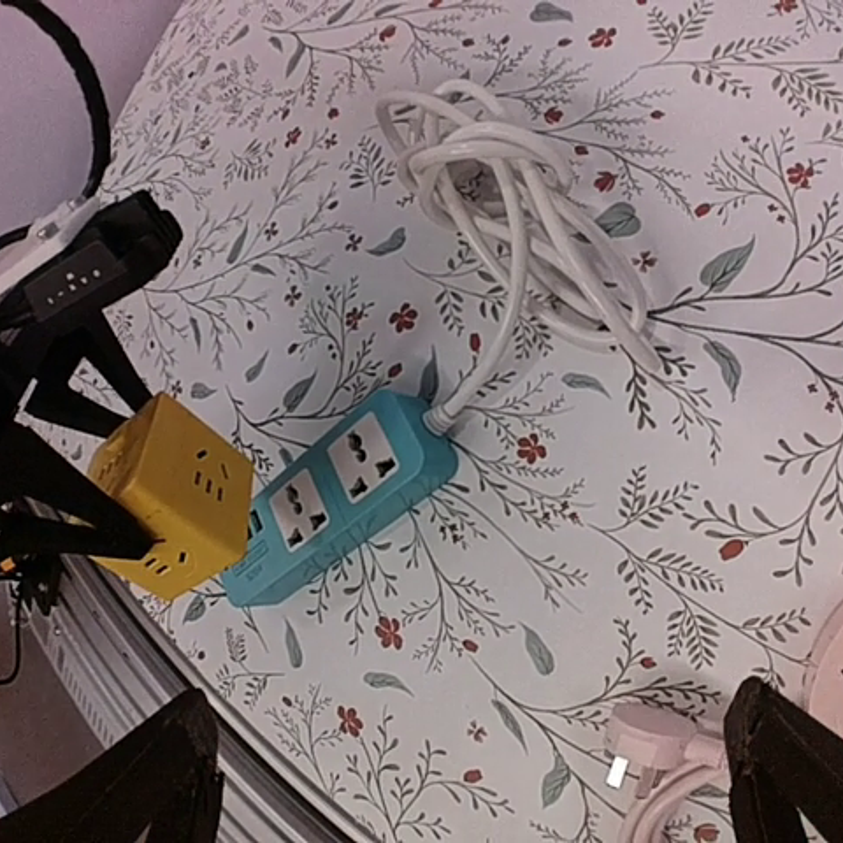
If a wiper moved leftward across the whole photo, which would it pass later, the yellow cube located at (167, 466) or the teal socket block located at (378, 464)?
A: the teal socket block
B: the yellow cube

B

Which way does the teal socket block located at (378, 464) slide in the picture if it's pulled toward the yellow cube located at (167, 466), left or right?
A: left
B: right

A

